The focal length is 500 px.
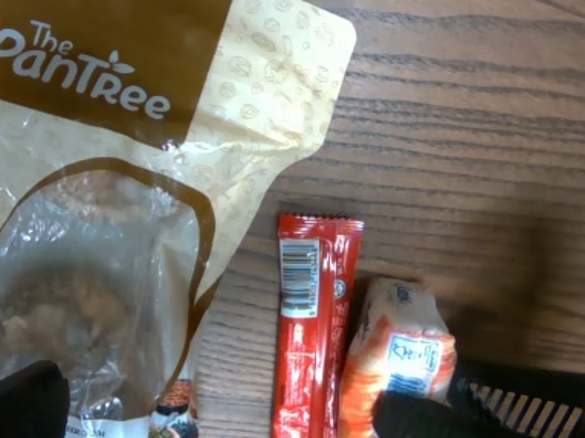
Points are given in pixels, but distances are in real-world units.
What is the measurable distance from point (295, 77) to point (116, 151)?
6.2cm

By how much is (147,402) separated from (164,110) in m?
0.103

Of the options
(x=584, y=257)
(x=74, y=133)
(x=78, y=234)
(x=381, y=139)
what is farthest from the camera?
(x=584, y=257)

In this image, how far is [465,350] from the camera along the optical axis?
0.766 feet

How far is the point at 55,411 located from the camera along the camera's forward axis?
0.086 metres

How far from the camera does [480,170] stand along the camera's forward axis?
0.687ft

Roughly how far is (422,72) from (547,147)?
0.225ft

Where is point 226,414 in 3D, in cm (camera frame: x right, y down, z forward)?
(-2.9, 8.6, 22.0)

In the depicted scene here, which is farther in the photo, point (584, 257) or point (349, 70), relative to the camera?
point (584, 257)

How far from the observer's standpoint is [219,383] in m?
0.215

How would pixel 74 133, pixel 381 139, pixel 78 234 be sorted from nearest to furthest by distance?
1. pixel 74 133
2. pixel 78 234
3. pixel 381 139

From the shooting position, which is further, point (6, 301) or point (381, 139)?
point (381, 139)

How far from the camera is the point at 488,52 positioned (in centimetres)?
19.6

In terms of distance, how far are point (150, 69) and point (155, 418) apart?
0.403 feet

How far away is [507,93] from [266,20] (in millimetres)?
107

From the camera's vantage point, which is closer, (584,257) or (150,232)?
(150,232)

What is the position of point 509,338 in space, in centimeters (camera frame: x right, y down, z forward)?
(10.6, 5.8, 23.6)

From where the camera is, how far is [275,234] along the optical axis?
0.201 metres

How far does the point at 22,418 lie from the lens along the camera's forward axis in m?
0.077

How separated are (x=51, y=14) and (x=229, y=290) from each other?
115mm

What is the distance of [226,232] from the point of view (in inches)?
7.55

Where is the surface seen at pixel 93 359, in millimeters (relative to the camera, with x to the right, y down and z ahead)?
(-67, 48, 173)

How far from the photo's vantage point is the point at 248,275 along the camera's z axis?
204 mm
